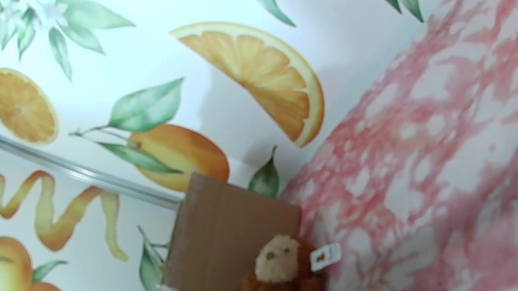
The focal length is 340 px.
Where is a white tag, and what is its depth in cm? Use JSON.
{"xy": [327, 254], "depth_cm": 50.5}
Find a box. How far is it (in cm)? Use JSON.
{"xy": [223, 222], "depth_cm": 59.1}
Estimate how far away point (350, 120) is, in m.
0.598
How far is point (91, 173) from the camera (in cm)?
84.9
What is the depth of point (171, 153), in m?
0.786
